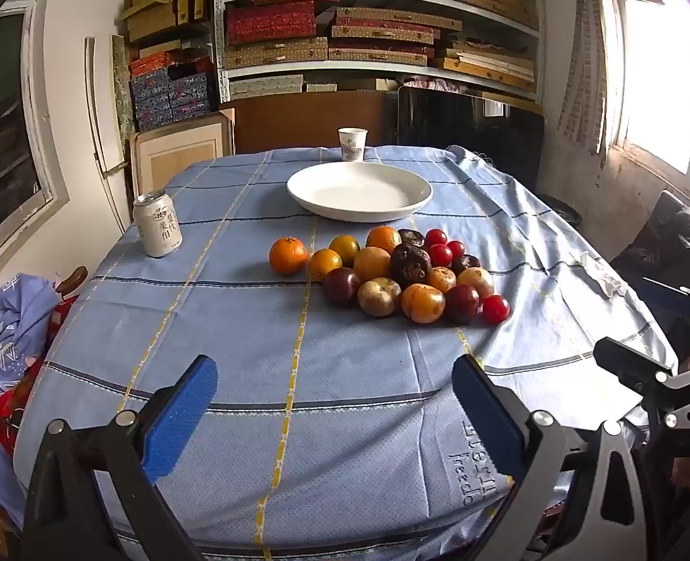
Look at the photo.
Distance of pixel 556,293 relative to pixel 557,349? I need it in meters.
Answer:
about 0.11 metres
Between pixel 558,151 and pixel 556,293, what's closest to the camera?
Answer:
pixel 556,293
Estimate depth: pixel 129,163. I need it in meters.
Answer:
about 1.24 metres
